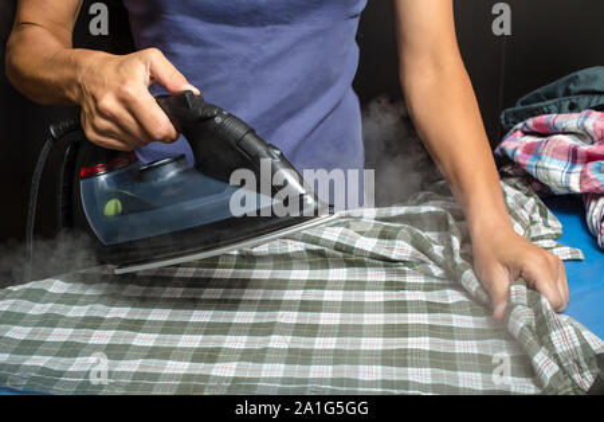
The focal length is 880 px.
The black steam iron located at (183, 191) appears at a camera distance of 88.9 cm.
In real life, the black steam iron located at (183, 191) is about 28.0 cm long.
